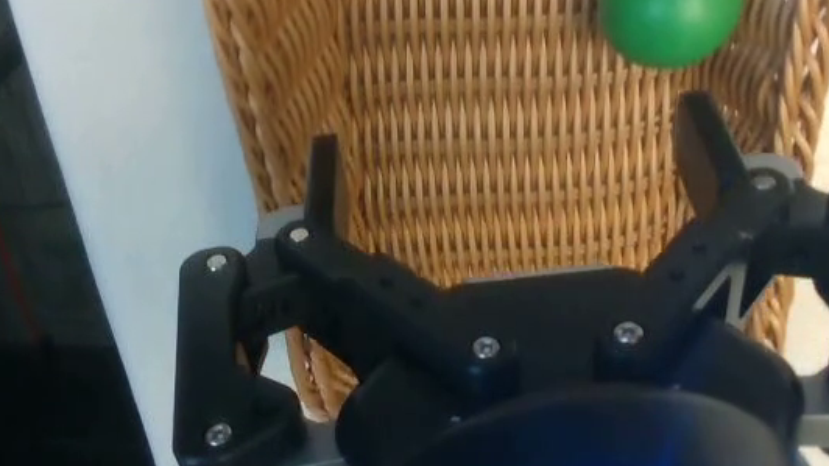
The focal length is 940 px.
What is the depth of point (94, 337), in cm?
160.1
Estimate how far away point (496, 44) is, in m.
0.34
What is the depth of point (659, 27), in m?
0.30
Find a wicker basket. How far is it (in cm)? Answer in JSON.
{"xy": [410, 17], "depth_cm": 33.7}
